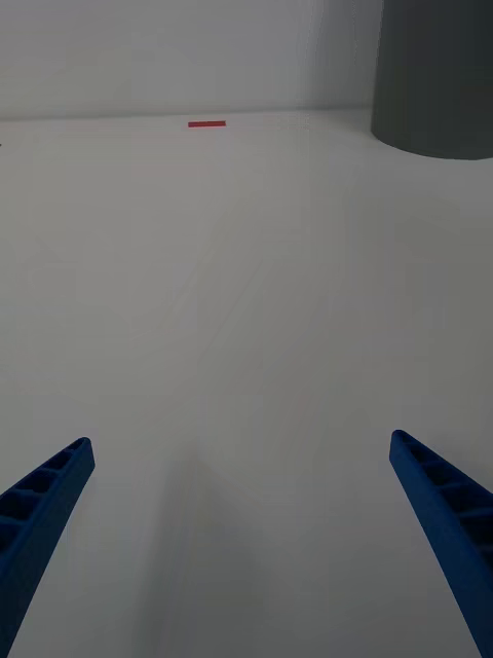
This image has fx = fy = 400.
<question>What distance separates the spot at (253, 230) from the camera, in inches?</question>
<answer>The spot at (253, 230) sits about 12.4 inches away.</answer>
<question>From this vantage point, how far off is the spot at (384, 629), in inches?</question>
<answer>Around 5.2 inches.</answer>
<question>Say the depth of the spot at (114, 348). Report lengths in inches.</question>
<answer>It's about 8.9 inches away.</answer>
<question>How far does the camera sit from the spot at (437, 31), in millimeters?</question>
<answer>347 millimeters.</answer>
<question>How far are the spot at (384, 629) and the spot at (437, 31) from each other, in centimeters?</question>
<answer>The distance is about 43.5 centimeters.</answer>
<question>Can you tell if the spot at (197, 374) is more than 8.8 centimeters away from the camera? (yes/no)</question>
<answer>yes</answer>
